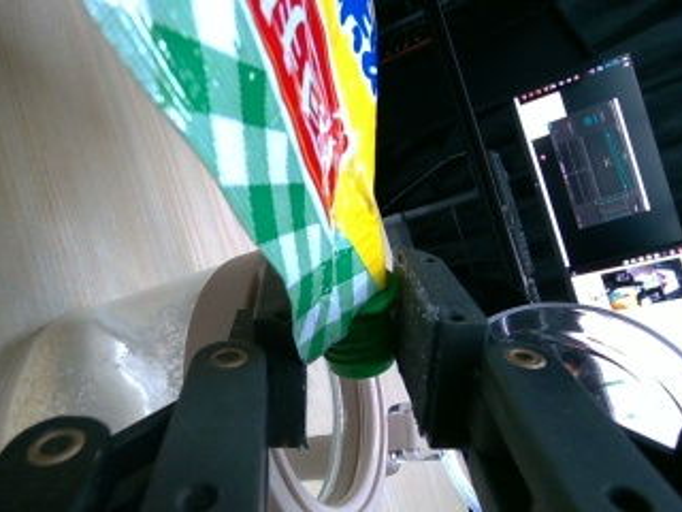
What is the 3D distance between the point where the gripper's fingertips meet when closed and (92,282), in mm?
115

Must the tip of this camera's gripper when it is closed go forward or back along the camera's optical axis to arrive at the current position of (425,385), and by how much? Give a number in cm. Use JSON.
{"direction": "back", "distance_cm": 3.3}

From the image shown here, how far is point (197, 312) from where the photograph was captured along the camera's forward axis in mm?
88

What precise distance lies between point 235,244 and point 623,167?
166.0cm

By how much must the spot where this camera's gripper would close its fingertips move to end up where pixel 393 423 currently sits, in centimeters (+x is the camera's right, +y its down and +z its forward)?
(1.6, 4.8, 4.4)

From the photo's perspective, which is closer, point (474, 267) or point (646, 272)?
point (646, 272)

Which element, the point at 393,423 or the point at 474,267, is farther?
the point at 474,267

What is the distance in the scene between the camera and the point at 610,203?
159.3cm

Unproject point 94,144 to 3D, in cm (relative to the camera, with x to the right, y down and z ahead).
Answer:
(-10.6, -4.8, 19.2)

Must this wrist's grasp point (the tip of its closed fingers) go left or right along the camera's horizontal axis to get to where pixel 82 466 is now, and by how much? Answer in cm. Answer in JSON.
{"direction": "left", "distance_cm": 3.1}

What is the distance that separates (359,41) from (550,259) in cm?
197.8

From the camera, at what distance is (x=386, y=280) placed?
9.5 cm

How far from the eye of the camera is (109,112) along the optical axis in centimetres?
20.5

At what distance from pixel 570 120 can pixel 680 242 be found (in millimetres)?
523

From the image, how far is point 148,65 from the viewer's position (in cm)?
4.1

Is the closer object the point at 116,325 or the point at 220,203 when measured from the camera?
the point at 116,325

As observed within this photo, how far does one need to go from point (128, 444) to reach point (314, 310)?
0.121ft

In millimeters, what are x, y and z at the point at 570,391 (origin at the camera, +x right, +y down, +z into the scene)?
(31, 19, 65)

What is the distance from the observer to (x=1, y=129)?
0.507 feet

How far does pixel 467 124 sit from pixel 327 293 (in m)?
1.263

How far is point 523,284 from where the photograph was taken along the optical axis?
3.947 ft

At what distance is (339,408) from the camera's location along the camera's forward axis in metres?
0.155

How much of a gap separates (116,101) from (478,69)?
178.3cm

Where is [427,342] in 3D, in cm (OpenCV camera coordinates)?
(1.4, 1.4, 7.8)

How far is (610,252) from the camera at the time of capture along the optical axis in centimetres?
160.4

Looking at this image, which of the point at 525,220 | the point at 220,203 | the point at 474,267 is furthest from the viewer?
the point at 474,267

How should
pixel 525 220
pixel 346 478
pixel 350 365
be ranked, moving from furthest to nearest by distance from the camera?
pixel 525 220
pixel 346 478
pixel 350 365
